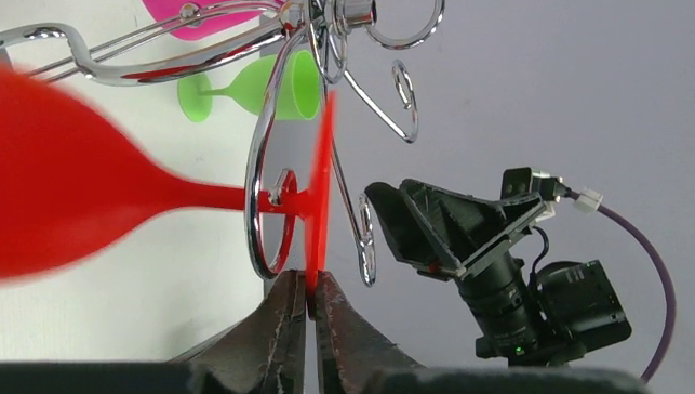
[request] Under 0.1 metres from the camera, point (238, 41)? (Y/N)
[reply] N
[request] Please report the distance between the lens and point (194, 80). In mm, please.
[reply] 625 millimetres
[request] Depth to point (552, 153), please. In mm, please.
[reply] 770 millimetres
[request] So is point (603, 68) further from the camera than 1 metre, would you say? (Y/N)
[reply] N
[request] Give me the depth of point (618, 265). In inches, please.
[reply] 29.8 inches
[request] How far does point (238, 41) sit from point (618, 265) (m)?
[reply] 0.748 metres
